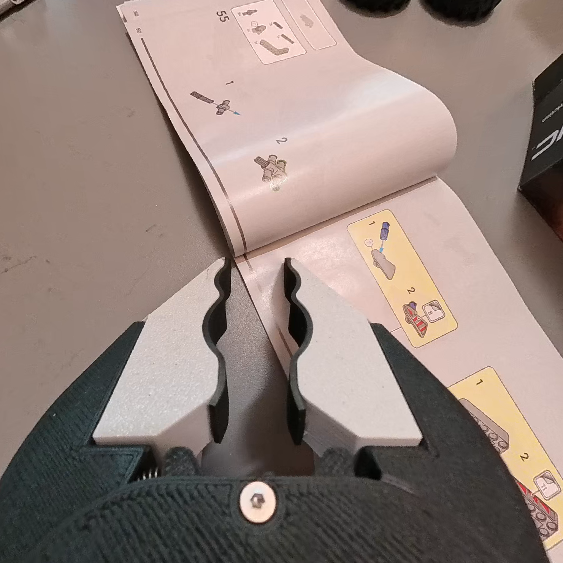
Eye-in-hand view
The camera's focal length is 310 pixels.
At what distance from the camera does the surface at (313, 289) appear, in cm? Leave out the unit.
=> 11.0
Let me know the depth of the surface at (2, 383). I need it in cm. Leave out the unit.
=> 12.4
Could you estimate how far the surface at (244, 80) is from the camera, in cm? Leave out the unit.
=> 18.7
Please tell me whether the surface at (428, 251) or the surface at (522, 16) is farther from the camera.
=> surface at (522, 16)
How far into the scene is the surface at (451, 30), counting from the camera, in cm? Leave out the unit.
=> 22.6
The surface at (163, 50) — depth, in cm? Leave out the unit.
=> 18.9
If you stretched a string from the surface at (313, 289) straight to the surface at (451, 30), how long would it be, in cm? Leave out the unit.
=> 23.4
